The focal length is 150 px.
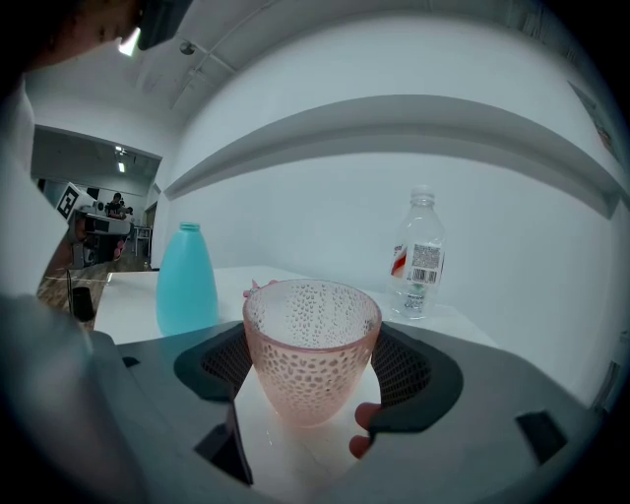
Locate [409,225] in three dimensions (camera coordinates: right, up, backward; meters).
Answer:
(0.122, 0.029, -0.167)

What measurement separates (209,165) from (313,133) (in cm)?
108.0

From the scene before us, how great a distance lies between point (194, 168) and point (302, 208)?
1.39m

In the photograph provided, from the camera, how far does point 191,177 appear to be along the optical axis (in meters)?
1.40

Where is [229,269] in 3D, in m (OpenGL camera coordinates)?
(-0.322, -0.077, -0.535)

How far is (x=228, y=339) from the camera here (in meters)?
0.06

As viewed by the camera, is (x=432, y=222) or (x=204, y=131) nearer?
(x=432, y=222)

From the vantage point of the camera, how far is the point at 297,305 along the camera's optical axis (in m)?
0.10

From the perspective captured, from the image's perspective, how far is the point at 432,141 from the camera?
0.43 m

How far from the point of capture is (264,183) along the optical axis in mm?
838

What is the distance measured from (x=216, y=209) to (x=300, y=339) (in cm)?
134.3

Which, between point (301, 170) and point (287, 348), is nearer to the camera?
point (287, 348)

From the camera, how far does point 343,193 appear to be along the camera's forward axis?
607mm

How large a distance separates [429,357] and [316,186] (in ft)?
2.33

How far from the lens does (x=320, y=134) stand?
2.197 ft

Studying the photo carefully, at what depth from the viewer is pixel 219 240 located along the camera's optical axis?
3.424 ft

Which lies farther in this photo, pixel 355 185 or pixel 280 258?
pixel 280 258

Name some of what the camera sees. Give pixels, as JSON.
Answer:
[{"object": "pink dimpled cup", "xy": [311, 345]}, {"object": "clear water bottle", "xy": [417, 258]}]
